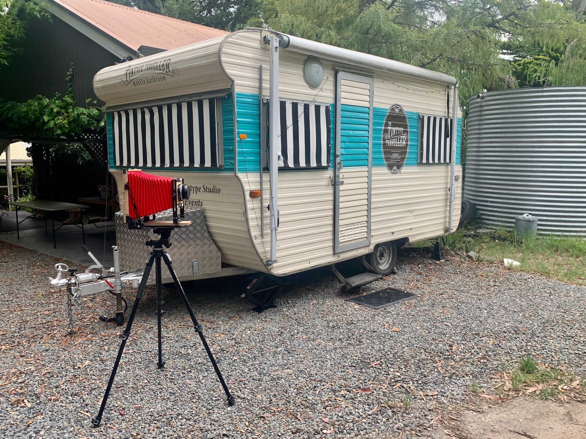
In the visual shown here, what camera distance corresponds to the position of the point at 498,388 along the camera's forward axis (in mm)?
3965

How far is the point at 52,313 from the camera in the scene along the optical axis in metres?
5.60

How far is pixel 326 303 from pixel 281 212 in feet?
4.62

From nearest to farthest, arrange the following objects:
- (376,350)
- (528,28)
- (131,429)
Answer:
1. (131,429)
2. (376,350)
3. (528,28)

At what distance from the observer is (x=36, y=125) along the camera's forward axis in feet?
28.6

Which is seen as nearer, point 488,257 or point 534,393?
point 534,393

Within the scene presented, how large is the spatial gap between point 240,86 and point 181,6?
17391mm

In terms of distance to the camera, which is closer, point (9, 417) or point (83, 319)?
point (9, 417)

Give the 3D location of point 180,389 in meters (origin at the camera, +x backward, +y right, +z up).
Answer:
(-3.78, -0.85, -1.28)

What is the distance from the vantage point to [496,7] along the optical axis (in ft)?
32.7

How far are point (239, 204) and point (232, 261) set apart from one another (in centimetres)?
78

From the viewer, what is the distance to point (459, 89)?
11.2m

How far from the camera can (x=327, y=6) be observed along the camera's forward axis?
1014 centimetres

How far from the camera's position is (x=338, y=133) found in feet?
19.6

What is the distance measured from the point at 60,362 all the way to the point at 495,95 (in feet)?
30.5

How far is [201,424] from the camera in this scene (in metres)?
3.31

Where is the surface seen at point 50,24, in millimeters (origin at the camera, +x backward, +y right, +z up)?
(-9526, -4592, 3704)

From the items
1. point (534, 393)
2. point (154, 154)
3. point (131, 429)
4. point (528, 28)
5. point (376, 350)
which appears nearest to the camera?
point (131, 429)

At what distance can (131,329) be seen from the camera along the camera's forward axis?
5135 millimetres

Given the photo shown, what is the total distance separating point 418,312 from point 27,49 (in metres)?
9.25

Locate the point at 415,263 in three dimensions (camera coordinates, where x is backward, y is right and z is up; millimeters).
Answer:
(-8233, 1991, -720)

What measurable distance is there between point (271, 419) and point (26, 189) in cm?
1628

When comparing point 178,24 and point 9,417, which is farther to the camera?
point 178,24
